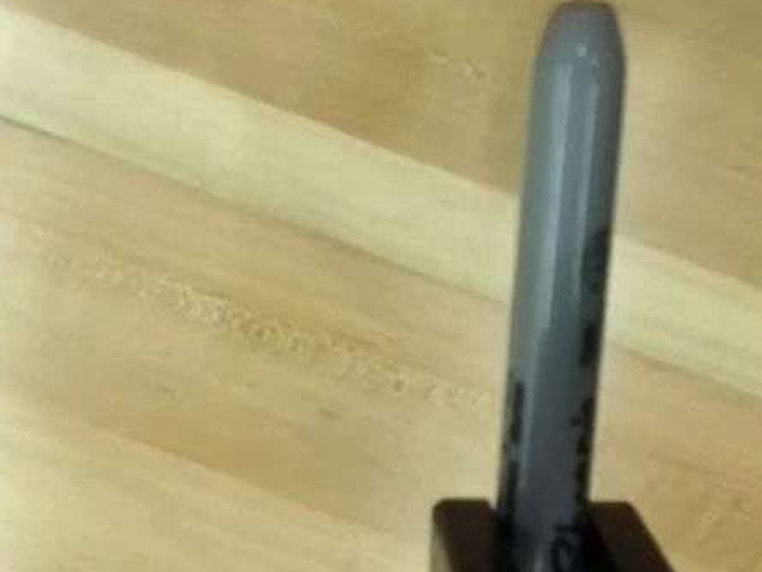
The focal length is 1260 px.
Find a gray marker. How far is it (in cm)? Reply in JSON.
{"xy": [569, 182], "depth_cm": 14.8}
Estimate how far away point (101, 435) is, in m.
0.356
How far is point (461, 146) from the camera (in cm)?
29.5
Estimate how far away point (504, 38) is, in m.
0.280
